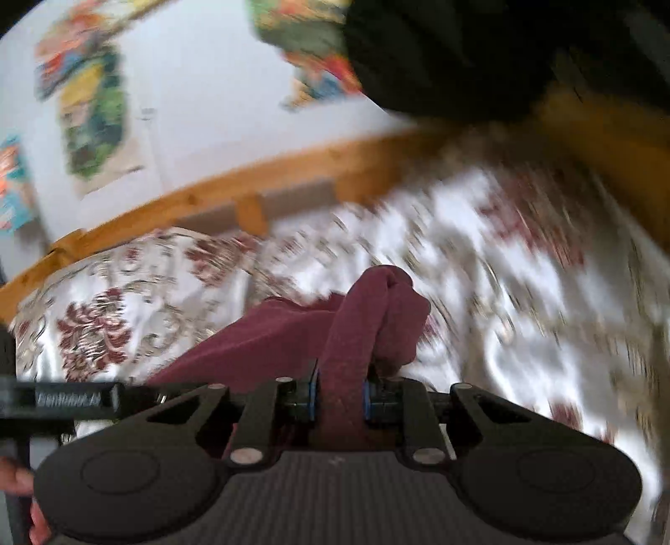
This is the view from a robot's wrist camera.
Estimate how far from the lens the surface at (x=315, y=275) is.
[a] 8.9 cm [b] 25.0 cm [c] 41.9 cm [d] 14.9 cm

[c] 41.9 cm

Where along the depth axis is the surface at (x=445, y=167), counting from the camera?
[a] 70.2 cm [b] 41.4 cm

[b] 41.4 cm

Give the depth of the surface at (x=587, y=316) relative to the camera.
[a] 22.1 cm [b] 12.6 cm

[a] 22.1 cm

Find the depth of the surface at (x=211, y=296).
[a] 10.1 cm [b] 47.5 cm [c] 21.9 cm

[b] 47.5 cm

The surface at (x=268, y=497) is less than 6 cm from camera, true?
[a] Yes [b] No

[a] Yes

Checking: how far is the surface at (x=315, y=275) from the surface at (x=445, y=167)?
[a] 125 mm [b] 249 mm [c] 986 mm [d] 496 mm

[b] 249 mm

